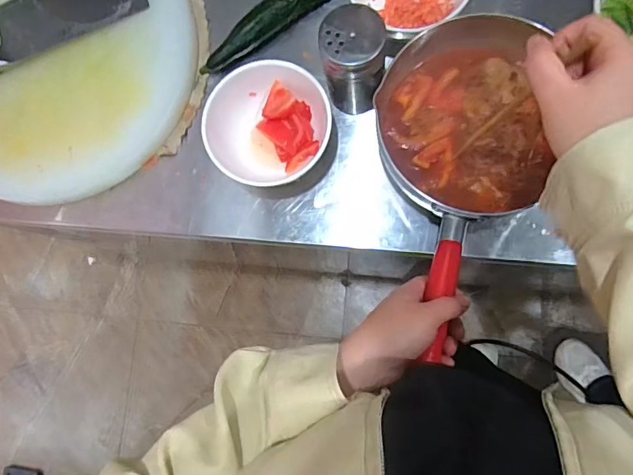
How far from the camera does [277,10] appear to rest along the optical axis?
0.55 m

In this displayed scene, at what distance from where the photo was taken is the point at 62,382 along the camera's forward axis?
1407mm

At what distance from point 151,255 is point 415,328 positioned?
3.885 feet

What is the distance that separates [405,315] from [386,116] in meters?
0.24

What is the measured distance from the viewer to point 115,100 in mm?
567

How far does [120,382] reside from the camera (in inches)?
54.65

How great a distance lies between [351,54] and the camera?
0.44 metres

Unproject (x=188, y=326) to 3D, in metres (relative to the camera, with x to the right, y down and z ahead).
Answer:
(-0.378, 0.261, 1.377)

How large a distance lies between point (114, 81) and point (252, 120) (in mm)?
180

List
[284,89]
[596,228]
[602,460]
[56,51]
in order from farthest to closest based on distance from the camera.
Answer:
[56,51]
[284,89]
[596,228]
[602,460]

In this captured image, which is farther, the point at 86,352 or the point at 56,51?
the point at 86,352

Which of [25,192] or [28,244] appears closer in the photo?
[25,192]

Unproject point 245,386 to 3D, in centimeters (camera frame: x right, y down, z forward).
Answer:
(-5.4, 11.4, 35.9)

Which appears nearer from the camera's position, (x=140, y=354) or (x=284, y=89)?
(x=284, y=89)

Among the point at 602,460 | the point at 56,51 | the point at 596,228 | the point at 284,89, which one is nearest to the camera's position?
the point at 602,460

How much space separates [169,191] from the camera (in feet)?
1.86

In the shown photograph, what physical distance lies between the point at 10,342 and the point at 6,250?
283 mm

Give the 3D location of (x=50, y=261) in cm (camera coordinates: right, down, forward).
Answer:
(-82.8, 7.4, 145.5)

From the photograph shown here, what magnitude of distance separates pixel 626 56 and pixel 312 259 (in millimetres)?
1121

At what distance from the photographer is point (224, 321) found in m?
1.36

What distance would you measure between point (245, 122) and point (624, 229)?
15.43 inches

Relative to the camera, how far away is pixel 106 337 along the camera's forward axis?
139.3cm

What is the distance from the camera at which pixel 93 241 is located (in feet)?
4.68
